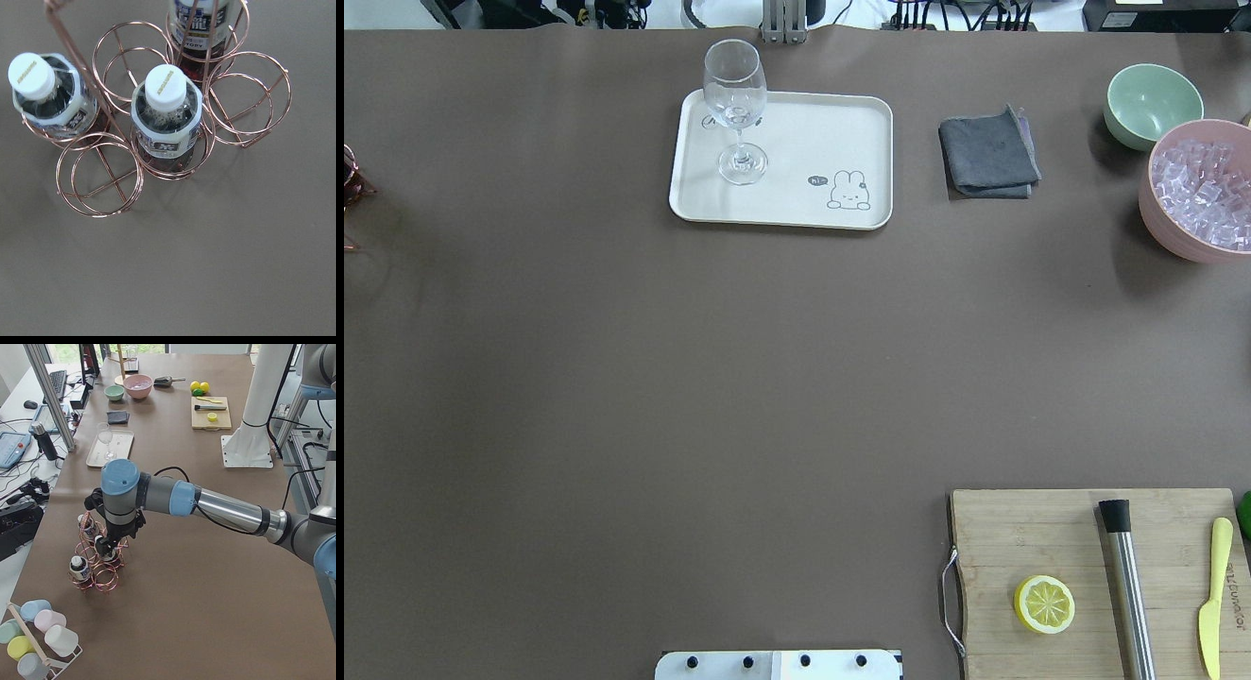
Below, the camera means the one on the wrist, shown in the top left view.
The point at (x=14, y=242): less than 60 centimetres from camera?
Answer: yes
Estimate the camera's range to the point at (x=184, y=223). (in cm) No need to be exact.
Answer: approximately 43 centimetres
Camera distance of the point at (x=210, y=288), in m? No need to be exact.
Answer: approximately 0.42 metres
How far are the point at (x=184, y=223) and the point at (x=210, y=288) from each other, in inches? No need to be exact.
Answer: approximately 4 inches
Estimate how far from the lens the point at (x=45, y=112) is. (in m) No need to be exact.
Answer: approximately 0.27 metres
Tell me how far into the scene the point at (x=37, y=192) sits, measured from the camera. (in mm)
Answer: approximately 440 millimetres
